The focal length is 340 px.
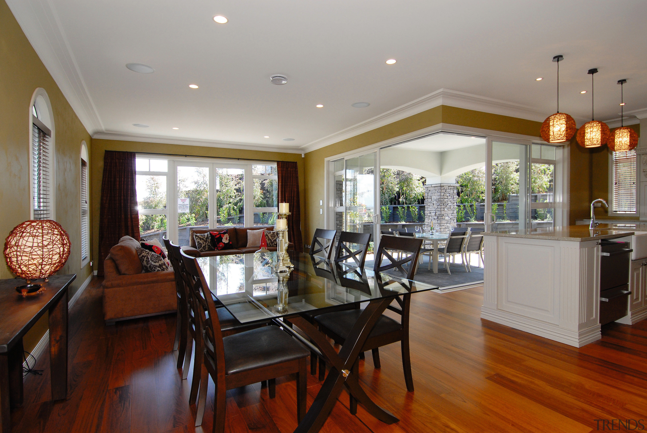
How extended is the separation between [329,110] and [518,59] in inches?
94.3

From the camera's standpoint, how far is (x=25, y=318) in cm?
135

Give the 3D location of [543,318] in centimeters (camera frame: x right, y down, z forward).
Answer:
(193, 89, 302)

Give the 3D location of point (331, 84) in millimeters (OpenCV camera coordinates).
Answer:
(89, -1472, 3828)

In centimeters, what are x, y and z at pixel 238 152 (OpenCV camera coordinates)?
(-183, -138, 739)

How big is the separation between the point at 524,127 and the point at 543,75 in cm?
154

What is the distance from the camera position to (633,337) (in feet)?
9.83

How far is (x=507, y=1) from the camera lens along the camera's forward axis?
2.35 m

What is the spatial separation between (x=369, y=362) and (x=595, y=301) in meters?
2.07

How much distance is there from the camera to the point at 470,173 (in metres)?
10.4

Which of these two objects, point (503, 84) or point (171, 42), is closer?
point (171, 42)

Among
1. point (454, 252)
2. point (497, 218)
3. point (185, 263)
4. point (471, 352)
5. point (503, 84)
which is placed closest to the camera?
point (185, 263)

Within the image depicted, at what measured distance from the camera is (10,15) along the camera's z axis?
7.25 feet

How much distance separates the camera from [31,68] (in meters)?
2.67

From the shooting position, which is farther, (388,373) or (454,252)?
(454,252)

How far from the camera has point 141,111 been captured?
191 inches

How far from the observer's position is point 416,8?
2418 mm

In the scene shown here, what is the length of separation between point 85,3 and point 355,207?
4593 mm

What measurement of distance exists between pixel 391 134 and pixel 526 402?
385 cm

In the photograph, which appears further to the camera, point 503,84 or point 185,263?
point 503,84

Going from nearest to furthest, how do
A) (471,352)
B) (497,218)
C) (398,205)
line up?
(471,352), (497,218), (398,205)

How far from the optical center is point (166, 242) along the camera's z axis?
228 cm

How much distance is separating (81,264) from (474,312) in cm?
523
